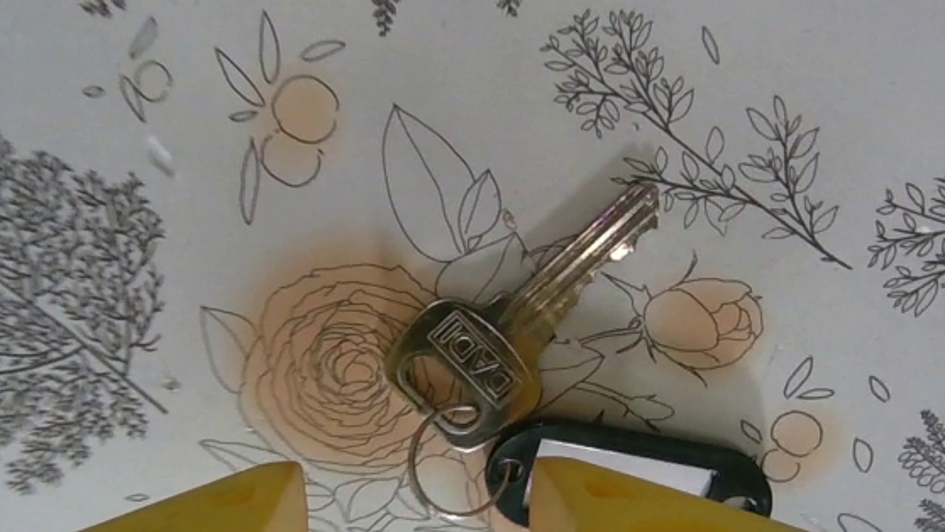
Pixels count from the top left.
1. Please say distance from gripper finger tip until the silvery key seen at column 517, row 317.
Approx. 0.031 metres
